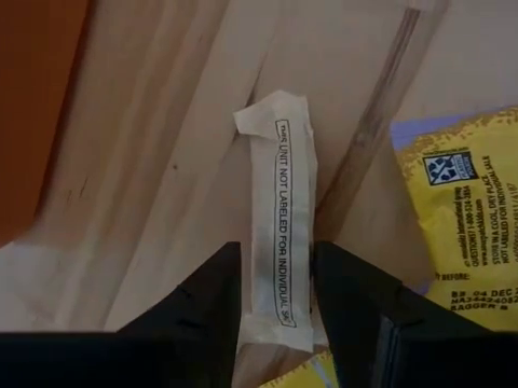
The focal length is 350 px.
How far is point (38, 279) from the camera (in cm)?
15.6
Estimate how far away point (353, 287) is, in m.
0.075
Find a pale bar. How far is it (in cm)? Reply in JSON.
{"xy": [275, 220], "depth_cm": 11.1}
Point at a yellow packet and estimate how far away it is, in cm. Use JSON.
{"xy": [486, 199], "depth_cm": 9.4}
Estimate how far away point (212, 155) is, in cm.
13.0
